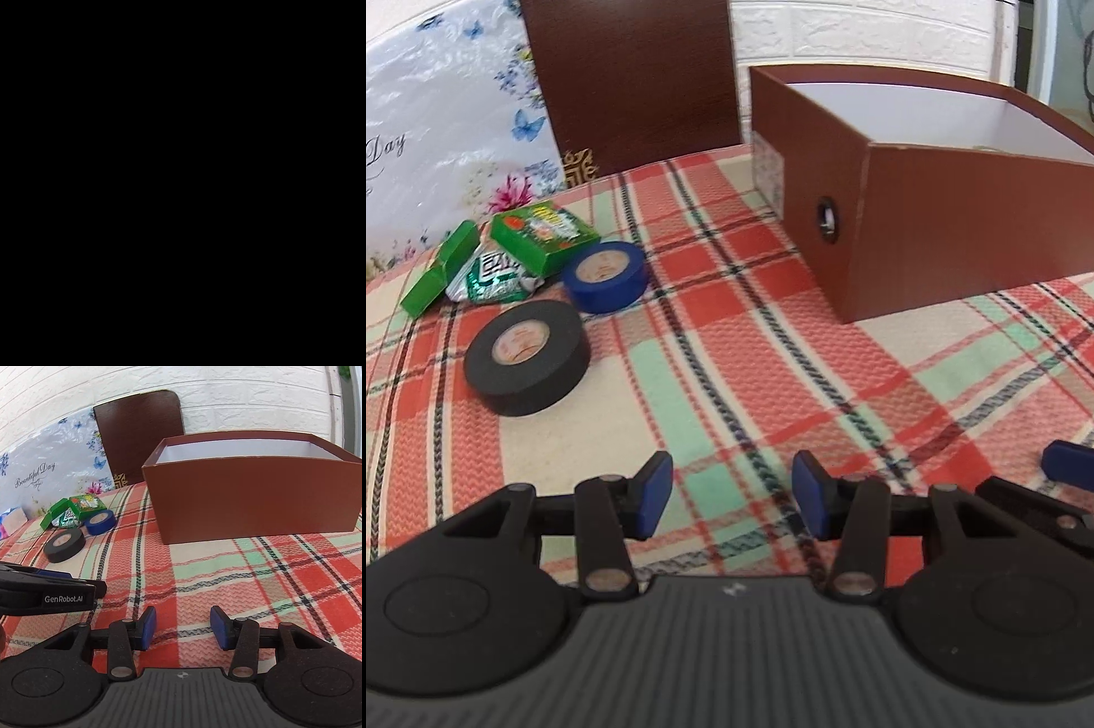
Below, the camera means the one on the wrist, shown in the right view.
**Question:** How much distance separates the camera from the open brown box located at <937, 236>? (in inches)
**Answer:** The camera is 7.5 in from the open brown box located at <937, 236>.

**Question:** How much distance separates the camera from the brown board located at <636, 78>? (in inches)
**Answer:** The camera is 13.8 in from the brown board located at <636, 78>.

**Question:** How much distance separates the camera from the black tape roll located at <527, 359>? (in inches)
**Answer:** The camera is 8.1 in from the black tape roll located at <527, 359>.

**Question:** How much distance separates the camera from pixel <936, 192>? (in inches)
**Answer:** The camera is 6.6 in from pixel <936, 192>.

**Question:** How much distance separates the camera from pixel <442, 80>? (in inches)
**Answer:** The camera is 10.5 in from pixel <442, 80>.

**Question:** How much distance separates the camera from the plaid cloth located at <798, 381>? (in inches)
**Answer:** The camera is 8.0 in from the plaid cloth located at <798, 381>.

